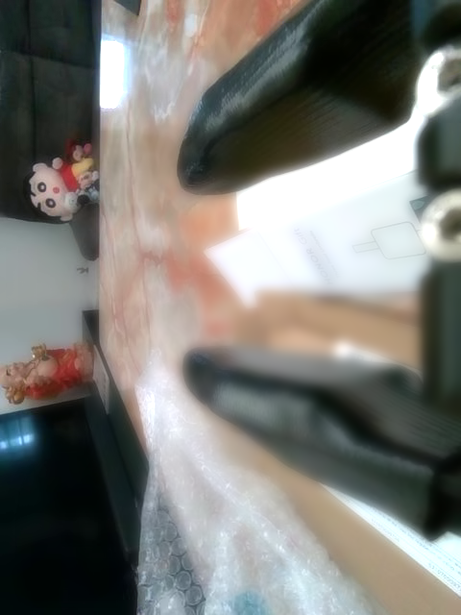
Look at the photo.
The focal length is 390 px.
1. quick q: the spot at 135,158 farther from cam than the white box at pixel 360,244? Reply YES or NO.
YES
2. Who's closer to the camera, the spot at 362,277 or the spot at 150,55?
spot at 362,277
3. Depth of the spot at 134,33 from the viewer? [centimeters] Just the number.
51.7
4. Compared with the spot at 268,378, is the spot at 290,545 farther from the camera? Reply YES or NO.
YES
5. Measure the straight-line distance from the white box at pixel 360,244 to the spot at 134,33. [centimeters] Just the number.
50.7
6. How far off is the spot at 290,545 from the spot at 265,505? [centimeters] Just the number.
2.9
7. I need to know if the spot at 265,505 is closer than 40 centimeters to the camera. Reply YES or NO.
YES
